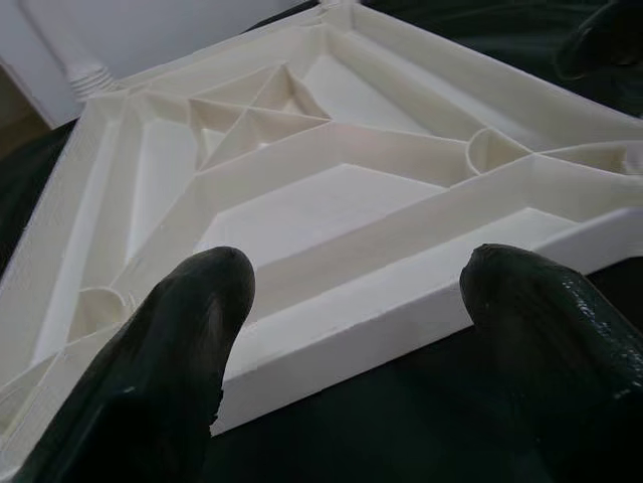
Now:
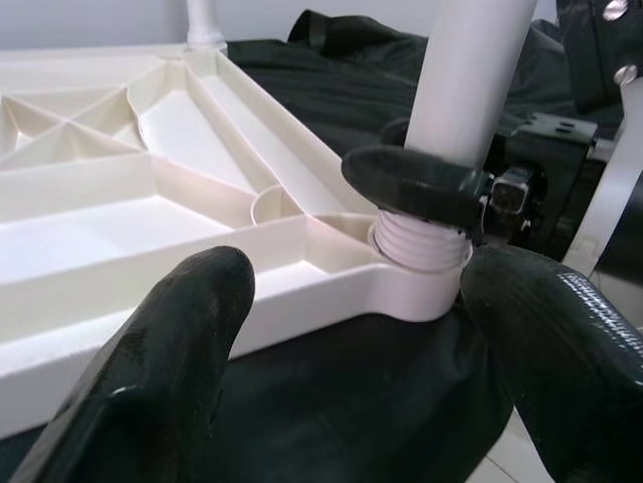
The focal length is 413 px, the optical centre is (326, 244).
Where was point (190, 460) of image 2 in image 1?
on the gripper
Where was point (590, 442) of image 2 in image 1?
on the gripper
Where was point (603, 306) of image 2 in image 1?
on the gripper
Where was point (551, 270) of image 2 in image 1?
on the gripper
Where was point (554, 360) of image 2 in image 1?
on the gripper
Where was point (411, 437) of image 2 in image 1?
out of view
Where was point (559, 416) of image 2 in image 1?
on the gripper
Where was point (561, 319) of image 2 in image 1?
on the gripper
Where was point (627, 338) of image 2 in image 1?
on the gripper
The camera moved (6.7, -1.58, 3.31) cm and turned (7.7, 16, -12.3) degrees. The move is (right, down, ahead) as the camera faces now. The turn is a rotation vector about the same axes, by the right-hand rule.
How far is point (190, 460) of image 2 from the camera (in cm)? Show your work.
Same point in image 1: it moves with the camera, so can't triangulate
Depth ≈ 6.5 cm
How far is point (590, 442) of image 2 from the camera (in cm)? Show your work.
Same point in image 1: it moves with the camera, so can't triangulate
Depth ≈ 6.1 cm
